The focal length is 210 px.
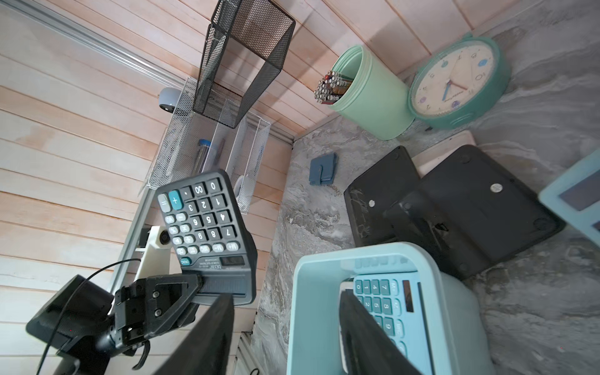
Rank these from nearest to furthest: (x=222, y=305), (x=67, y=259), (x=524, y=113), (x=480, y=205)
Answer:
(x=222, y=305), (x=480, y=205), (x=524, y=113), (x=67, y=259)

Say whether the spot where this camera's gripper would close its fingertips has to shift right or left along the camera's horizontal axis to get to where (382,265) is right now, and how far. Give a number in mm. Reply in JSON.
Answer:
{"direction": "right", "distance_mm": 121}

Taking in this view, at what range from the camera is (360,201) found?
0.406 meters

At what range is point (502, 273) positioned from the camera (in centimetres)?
24.3

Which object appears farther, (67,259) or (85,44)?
(85,44)

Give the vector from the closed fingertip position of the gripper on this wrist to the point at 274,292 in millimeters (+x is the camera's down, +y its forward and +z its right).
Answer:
(269, 575, -44)

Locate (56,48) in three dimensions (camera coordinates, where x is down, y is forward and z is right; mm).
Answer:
(-371, 610, -676)

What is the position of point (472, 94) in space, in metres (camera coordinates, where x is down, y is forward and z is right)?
(-0.117, 0.291, 0.258)

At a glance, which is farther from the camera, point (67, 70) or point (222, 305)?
point (67, 70)

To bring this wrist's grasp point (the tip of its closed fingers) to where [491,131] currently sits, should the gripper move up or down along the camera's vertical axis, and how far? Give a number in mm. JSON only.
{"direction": "up", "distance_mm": 120}

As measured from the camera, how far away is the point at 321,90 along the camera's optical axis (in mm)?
373

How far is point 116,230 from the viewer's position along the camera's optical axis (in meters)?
0.620

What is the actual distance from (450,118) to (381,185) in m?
0.136

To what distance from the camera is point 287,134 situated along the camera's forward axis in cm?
89.2

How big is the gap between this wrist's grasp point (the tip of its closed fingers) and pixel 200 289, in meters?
0.204

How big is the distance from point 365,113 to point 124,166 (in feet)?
2.312

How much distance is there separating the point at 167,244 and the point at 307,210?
406mm

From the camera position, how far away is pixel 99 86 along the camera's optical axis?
25.44 inches

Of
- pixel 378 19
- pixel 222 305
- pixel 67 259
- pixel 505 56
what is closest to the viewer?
pixel 222 305

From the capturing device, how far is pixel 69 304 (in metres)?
0.264

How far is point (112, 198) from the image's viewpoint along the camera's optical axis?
0.626 meters

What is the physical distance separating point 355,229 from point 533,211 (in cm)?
24.2

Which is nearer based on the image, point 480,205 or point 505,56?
point 480,205

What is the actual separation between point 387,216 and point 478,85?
0.209 meters

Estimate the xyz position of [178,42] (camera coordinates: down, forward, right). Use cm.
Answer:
(-37.8, 59.7, -31.1)

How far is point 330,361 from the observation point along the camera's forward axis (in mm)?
320

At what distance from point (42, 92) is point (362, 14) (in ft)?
2.808
